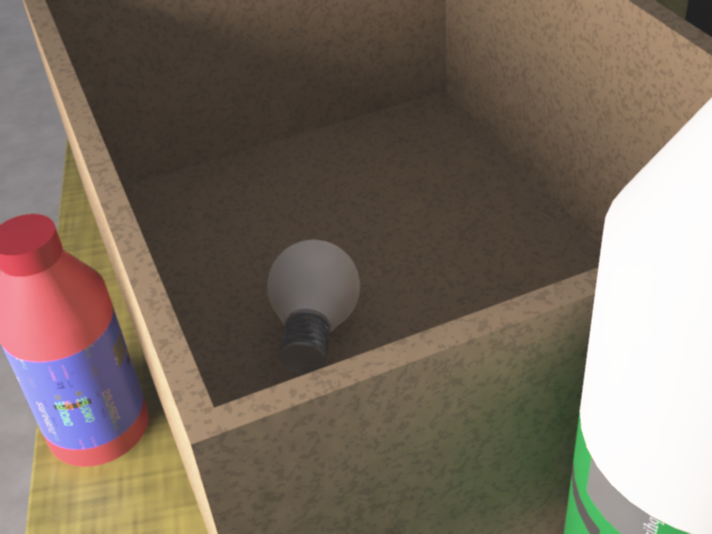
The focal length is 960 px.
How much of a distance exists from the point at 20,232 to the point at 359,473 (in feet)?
0.666

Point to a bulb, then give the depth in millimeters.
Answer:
(311, 300), 530 millimeters

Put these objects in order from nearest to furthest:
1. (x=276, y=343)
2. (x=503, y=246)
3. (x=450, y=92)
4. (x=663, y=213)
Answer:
(x=663, y=213)
(x=276, y=343)
(x=503, y=246)
(x=450, y=92)

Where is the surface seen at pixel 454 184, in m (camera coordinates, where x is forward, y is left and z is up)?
(0.668, -0.069, 0.057)

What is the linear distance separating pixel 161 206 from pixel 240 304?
0.123 meters

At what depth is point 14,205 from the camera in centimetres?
194.4

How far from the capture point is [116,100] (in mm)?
651

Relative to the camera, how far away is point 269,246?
2.075 feet

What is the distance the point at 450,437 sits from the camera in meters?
0.359

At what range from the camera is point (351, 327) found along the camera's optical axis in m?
0.571

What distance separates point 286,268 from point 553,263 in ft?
0.569

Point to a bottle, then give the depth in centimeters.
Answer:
(67, 346), 45.5 centimeters

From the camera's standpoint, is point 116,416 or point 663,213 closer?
point 663,213

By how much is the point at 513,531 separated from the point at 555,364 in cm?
10.3

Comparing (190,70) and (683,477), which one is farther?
(190,70)

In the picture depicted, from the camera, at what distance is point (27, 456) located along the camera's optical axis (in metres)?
1.461

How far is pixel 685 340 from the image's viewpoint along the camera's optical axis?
0.788ft

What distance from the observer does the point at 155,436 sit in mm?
525

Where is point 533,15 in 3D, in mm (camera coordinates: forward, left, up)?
(597, -111, 157)
